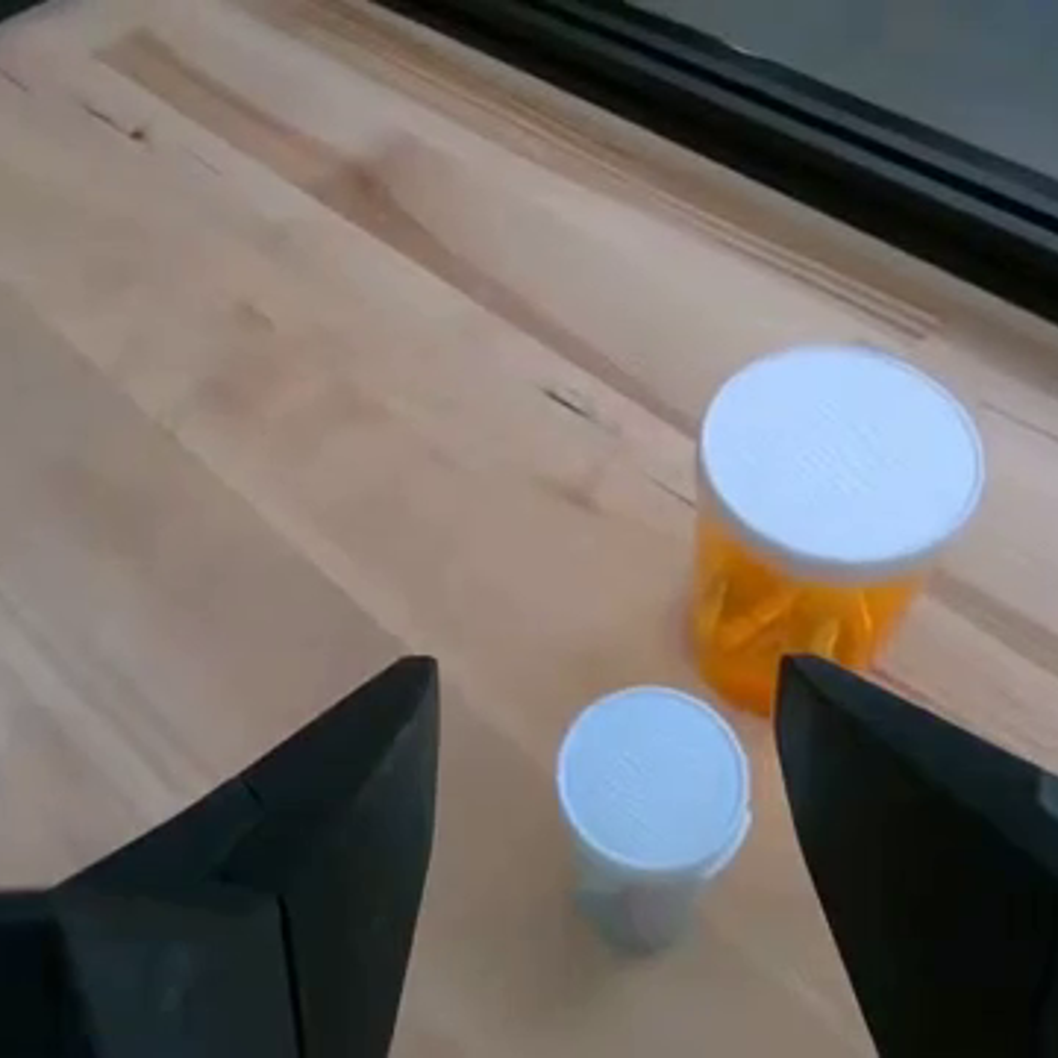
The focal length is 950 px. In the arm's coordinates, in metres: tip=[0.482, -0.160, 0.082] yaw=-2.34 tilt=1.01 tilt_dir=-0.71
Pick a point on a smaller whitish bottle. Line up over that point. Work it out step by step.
Smaller whitish bottle: at (656, 800)
Spot straight below the gripper: (627, 776)
Gap right in the picture: about 0.003 m
Gap up in the picture: about -0.004 m
Picture right, in the arm's axes = (cos(yaw), sin(yaw)) = (cos(-2.34), sin(-2.34)) = (-0.696, -0.718)
Picture up, in the arm's axes = (-sin(yaw), cos(yaw)) = (0.718, -0.696)
Move = gap right * picture right + gap up * picture up = 0.003 * (-0.696, -0.718) + (-0.004) * (0.718, -0.696) = (-0.005, 0.001) m
Target = tip + move = (0.482, -0.160) + (-0.005, 0.001) = (0.477, -0.159) m
Distance to move = sqrt((-0.005)^2 + 0.001^2) = 0.005 m
Lined up before moving (within 0.02 m)? 0.005 < 0.02, so yes
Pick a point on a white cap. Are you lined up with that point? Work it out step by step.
White cap: at (836, 530)
Spot straight below the gripper: (627, 776)
Gap right in the picture: about 0.034 m
Gap up in the picture: about 0.036 m
Picture right, in the arm's axes = (cos(yaw), sin(yaw)) = (cos(-2.34), sin(-2.34)) = (-0.696, -0.718)
Picture up, in the arm's axes = (-sin(yaw), cos(yaw)) = (0.718, -0.696)
Move = gap right * picture right + gap up * picture up = 0.034 * (-0.696, -0.718) + 0.036 * (0.718, -0.696) = (0.002, -0.049) m
Target = tip + move = (0.482, -0.160) + (0.002, -0.049) = (0.484, -0.209) m
Distance to move = sqrt(0.002^2 + (-0.049)^2) = 0.049 m
Lined up (within 0.02 m)? 0.049 >= 0.02, so no
